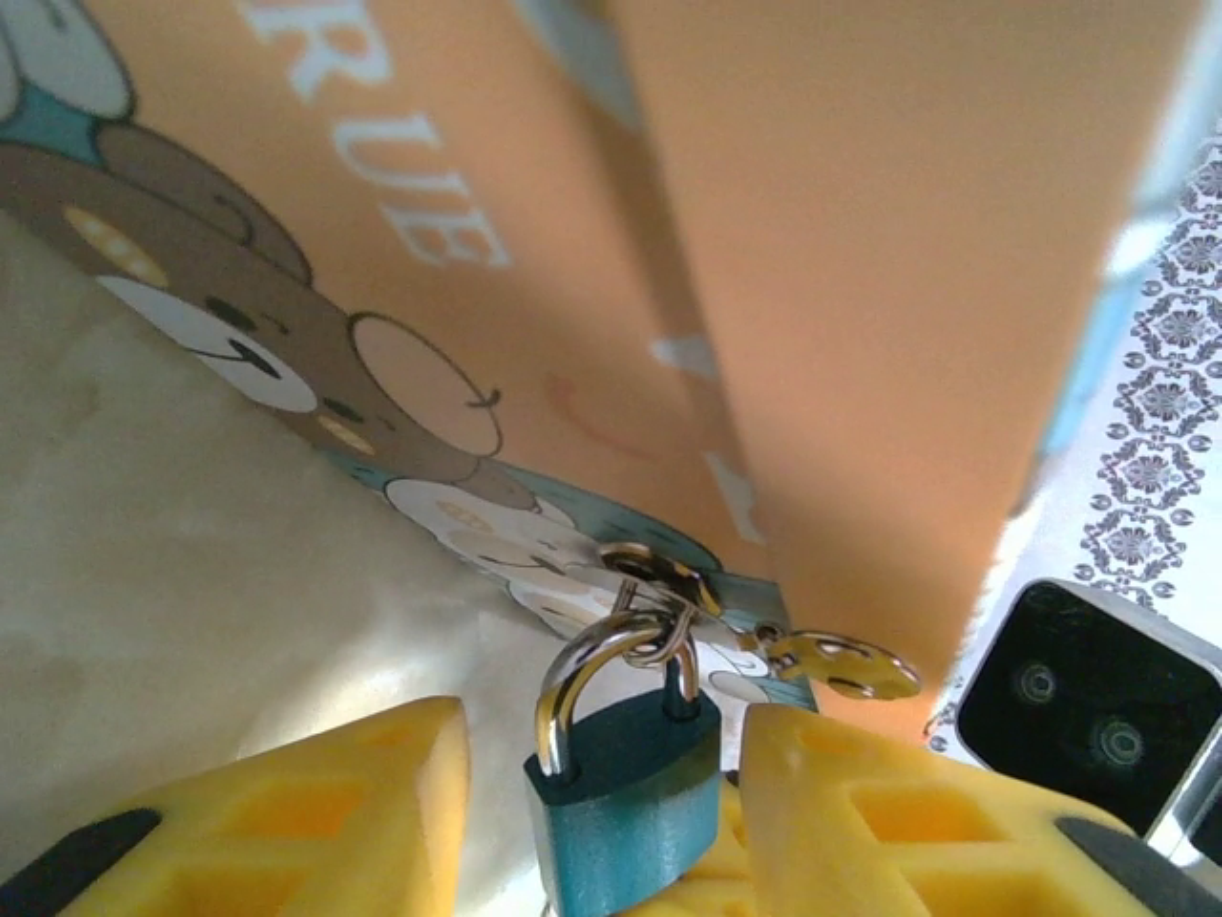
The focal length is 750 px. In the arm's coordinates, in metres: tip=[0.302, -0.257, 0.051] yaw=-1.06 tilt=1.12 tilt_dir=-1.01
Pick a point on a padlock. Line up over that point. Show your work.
Padlock: at (625, 782)
Going straight down, the gripper lands at: (604, 739)
Error right in the image ~ -0.006 m, after correcting for the viewing angle (in raw pixels, the point is right of the landing spot)
Error up in the image ~ 0.000 m
Image right, in the arm's axes = (cos(yaw), sin(yaw)) = (cos(-1.06), sin(-1.06)) = (0.489, -0.872)
Image up, in the arm's axes = (-sin(yaw), cos(yaw)) = (0.872, 0.489)
Move = error right * image right + error up * image up = -0.006 * (0.489, -0.872) + 0.000 * (0.872, 0.489) = (-0.003, 0.005) m
New position = tip + move = (0.302, -0.257) + (-0.003, 0.005) = (0.299, -0.252) m
Length of the move = sqrt((-0.003)**2 + 0.005**2) = 0.006 m
Lined up to begin with (within 0.02 m)? 0.006 < 0.02, so yes
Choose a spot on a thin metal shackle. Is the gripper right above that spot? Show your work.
Thin metal shackle: at (621, 631)
Going straight down, the gripper lands at: (604, 739)
Error right in the image ~ 0.000 m
Error up in the image ~ 0.016 m
Image right, in the arm's axes = (cos(yaw), sin(yaw)) = (cos(-1.06), sin(-1.06)) = (0.489, -0.872)
Image up, in the arm's axes = (-sin(yaw), cos(yaw)) = (0.872, 0.489)
Move = error right * image right + error up * image up = 0.000 * (0.489, -0.872) + 0.016 * (0.872, 0.489) = (0.014, 0.008) m
New position = tip + move = (0.302, -0.257) + (0.014, 0.008) = (0.316, -0.249) m
Length of the move = sqrt(0.014**2 + 0.008**2) = 0.016 m
Lined up (within 0.02 m)? 0.016 < 0.02, so yes
